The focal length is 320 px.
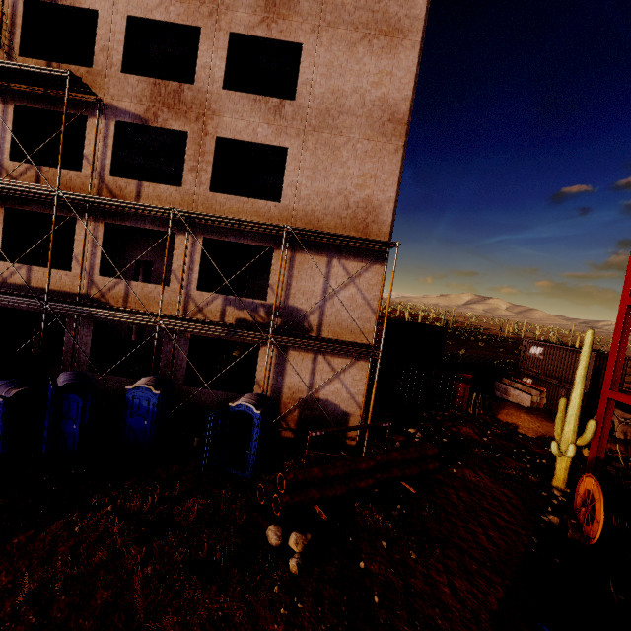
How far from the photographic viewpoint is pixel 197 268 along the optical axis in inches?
506

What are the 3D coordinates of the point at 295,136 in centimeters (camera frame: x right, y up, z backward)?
(-81, 713, -1257)

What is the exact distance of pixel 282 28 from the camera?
1232 centimetres

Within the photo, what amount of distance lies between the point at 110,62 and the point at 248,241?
8703 mm

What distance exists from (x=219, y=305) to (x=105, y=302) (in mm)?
4668

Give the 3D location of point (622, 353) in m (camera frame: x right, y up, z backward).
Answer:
(13.08, -1.62, -13.44)

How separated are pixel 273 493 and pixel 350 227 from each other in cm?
977

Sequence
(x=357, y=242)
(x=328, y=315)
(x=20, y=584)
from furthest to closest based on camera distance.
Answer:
(x=328, y=315) → (x=357, y=242) → (x=20, y=584)

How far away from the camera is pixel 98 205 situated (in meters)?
12.4

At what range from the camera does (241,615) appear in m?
5.82

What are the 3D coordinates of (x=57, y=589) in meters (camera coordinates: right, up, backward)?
(-4.74, -5.03, -5.80)

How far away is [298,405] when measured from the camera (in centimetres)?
1322

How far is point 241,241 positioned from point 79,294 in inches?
268

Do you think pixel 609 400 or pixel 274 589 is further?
pixel 609 400

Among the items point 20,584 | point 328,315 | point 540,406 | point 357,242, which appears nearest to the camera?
point 20,584

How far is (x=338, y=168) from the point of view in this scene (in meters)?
12.6

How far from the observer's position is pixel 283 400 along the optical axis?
13.2 meters

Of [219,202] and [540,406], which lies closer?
[219,202]

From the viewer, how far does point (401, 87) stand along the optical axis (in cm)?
1248

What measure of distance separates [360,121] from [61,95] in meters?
11.8

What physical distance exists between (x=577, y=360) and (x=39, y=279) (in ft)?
98.9

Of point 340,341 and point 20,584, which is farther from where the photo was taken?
point 340,341

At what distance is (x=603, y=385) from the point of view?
1367 cm
